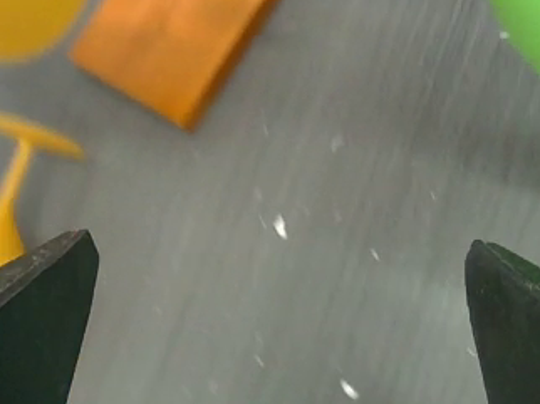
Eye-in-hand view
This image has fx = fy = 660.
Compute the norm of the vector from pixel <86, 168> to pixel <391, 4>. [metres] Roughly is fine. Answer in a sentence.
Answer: The vector from pixel <86, 168> to pixel <391, 4> has a length of 0.25m.
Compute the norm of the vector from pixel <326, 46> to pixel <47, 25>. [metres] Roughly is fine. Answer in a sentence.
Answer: The vector from pixel <326, 46> to pixel <47, 25> has a length of 0.20m.
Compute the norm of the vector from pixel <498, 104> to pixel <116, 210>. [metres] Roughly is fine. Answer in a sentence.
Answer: The vector from pixel <498, 104> to pixel <116, 210> has a length of 0.26m.
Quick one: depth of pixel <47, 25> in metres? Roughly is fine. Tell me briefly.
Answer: The camera's distance to pixel <47, 25> comes out to 0.30m.
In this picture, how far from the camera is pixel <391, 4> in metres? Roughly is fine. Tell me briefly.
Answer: The depth of pixel <391, 4> is 0.43m.
